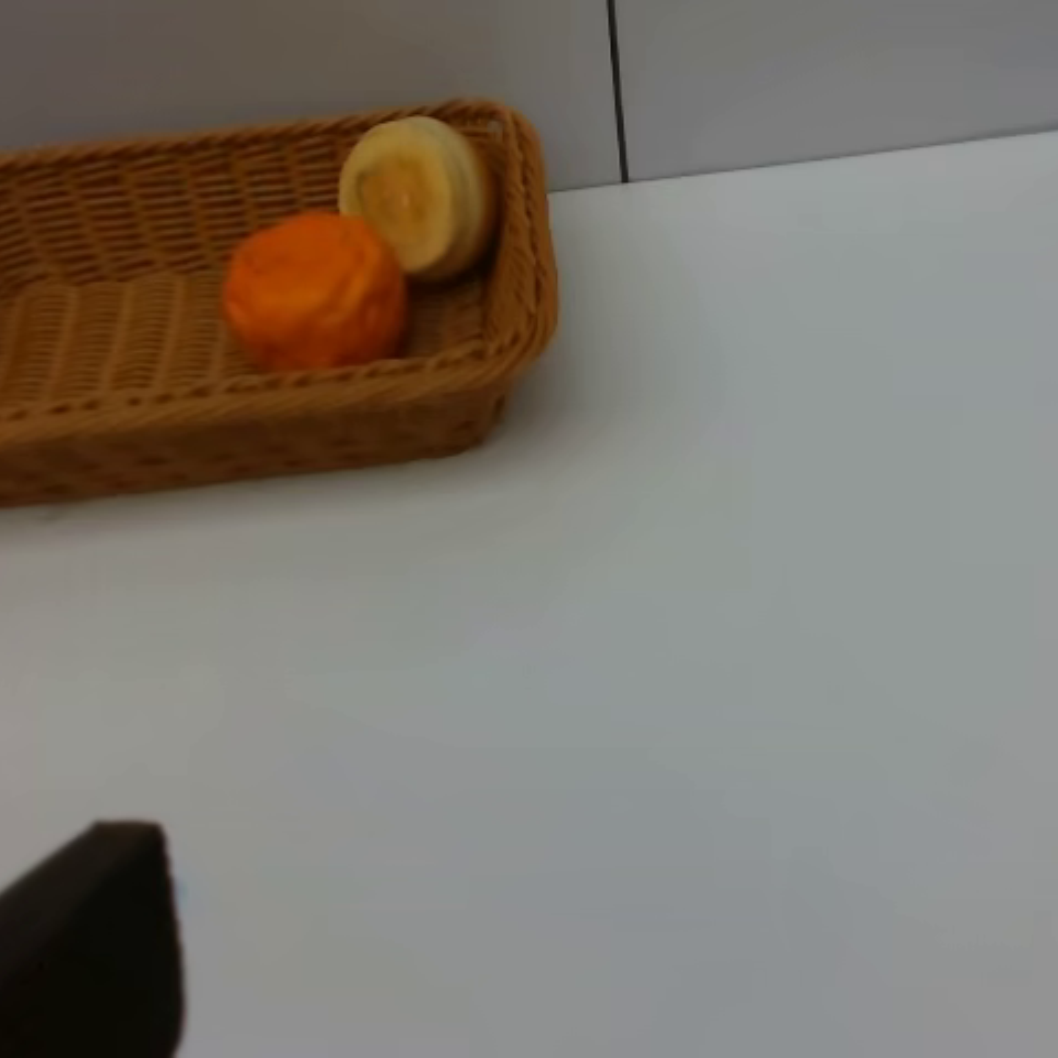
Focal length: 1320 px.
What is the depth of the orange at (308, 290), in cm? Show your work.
Actual size ≈ 7.3 cm
Edge pixels: (222, 297), (405, 284)
Size in pixels = √((405 - 222)² + (297 - 284)²) = 183 px
Distance from the camera = focal length · actual size / size in pixels = 1320 · 7.3 / 183 = 52.7 cm
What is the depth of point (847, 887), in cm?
40.0
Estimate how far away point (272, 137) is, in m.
0.600
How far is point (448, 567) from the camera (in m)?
0.506
